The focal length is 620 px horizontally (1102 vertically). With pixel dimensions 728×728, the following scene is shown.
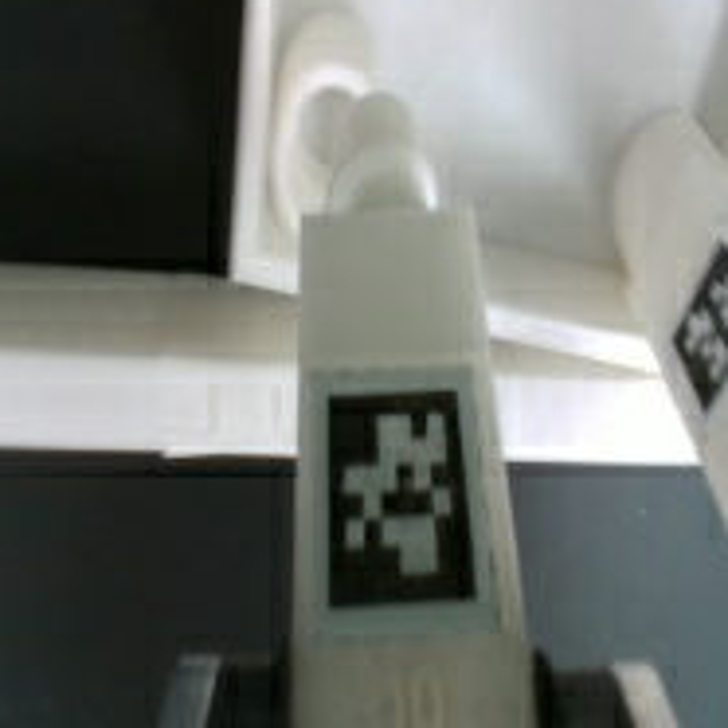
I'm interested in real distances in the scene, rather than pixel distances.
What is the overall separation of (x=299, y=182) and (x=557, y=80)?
86 mm

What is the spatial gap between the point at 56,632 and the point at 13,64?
5.51 inches

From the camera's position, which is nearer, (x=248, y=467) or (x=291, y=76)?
(x=291, y=76)

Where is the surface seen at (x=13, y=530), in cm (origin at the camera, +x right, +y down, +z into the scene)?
(-13.9, 3.7, 24.7)

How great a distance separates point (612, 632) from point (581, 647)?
0.049 ft

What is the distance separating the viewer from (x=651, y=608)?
0.942 feet

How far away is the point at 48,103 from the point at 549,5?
0.516ft

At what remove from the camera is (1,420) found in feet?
0.635

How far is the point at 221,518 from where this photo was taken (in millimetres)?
252

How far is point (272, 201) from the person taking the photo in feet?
0.601

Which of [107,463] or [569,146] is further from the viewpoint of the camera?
[107,463]

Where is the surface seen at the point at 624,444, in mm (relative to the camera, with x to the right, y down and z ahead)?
(91, 16, 215)

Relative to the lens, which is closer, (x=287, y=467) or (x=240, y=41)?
(x=240, y=41)

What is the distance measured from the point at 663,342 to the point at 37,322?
190mm

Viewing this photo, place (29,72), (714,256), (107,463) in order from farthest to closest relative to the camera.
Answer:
1. (107,463)
2. (29,72)
3. (714,256)

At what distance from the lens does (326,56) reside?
0.569 feet

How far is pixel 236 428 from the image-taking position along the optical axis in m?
0.201

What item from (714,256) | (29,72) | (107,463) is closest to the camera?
(714,256)

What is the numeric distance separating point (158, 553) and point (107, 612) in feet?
0.098

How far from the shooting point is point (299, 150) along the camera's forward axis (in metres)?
0.191

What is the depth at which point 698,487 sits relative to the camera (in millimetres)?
266

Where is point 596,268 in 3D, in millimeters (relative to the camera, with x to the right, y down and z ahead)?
(84, -19, 222)

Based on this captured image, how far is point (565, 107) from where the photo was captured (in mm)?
204
